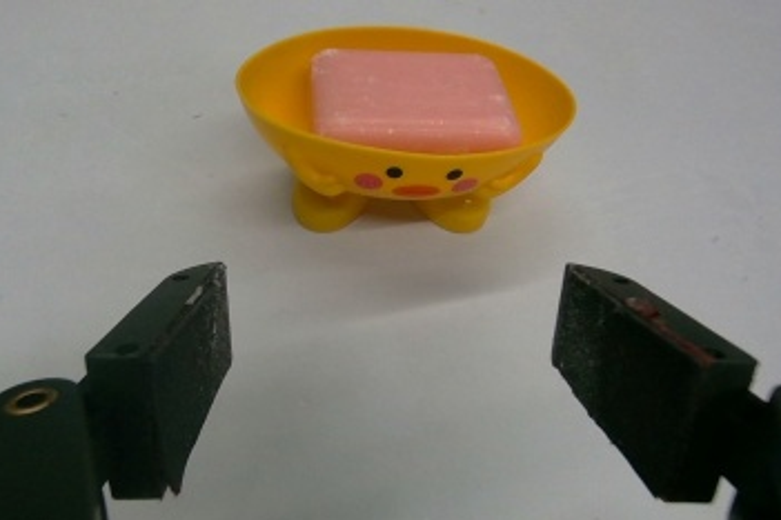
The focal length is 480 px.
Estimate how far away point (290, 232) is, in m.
0.205
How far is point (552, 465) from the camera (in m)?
0.164
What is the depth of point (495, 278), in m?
0.203
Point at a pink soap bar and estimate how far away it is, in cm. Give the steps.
Location: (401, 101)
Endpoints: (313, 98), (511, 104)
Size in pixels = sqrt((511 - 313)^2 + (104 - 98)^2) = 198 px
True size ≈ 7.3 cm
Distance = focal length * true size / size in pixels = 480 * 7.3 / 198 = 17.7 cm
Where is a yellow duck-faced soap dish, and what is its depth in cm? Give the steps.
Location: (394, 147)
Endpoints: (256, 127), (561, 131)
Size in pixels = sqrt((561 - 256)^2 + (131 - 127)^2) = 305 px
True size ≈ 11.4 cm
Distance = focal length * true size / size in pixels = 480 * 11.4 / 305 = 17.9 cm
